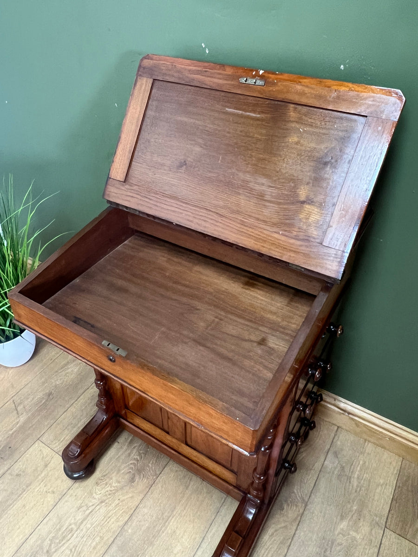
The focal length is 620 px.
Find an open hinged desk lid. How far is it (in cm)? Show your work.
Position in the image: (253, 158)
Edge pixels: (122, 135), (376, 178)
Span in the image = sqrt((376 - 122)**2 + (178 - 135)**2) = 258 px
Real span ~ 52.0 cm
Depth = focal length * real span / span in the image = 620 * 52.0 / 258 = 125.0 cm
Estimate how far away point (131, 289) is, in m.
1.362
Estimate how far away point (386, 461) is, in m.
1.733
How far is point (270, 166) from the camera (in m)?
1.251
